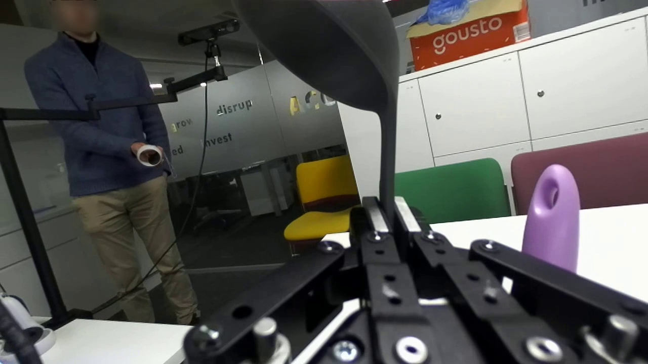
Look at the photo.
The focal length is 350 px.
When point 327,198 and the grey ladle at 366,76 are compared by camera distance, the farther is point 327,198.
The camera depth at point 183,316 is 1.98 m.
The depth of point 286,189 is 4.59 m.
The grey ladle at 366,76 and point 209,261 sit about 3.47 m from each other.
Looking through the camera, point 129,65 is about 1.80 m away.
From where the picture was taken, point 91,83 is about 1.61 m away.
The distance separating point 91,83 and point 129,65 is roughly 0.25 m.
The distance from the camera to point 209,261 is 3.35 m.
